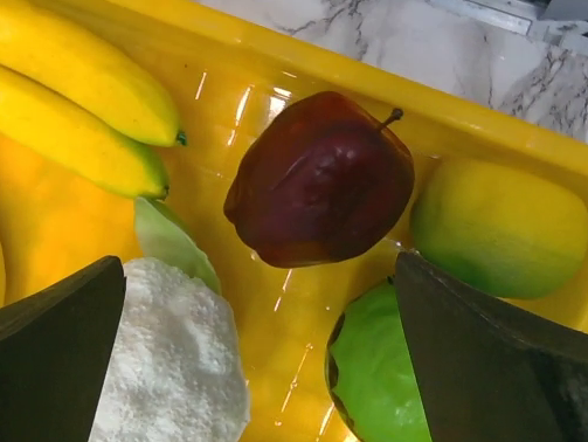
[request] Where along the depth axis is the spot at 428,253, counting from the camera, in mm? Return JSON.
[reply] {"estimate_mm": 207}
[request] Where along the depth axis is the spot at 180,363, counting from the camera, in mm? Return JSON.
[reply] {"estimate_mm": 200}
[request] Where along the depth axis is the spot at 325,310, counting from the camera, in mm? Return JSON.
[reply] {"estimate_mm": 266}
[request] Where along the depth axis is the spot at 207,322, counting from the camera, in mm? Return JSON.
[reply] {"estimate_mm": 212}
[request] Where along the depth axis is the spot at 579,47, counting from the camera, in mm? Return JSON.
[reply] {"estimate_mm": 250}
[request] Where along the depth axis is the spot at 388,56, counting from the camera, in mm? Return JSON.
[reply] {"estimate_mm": 243}
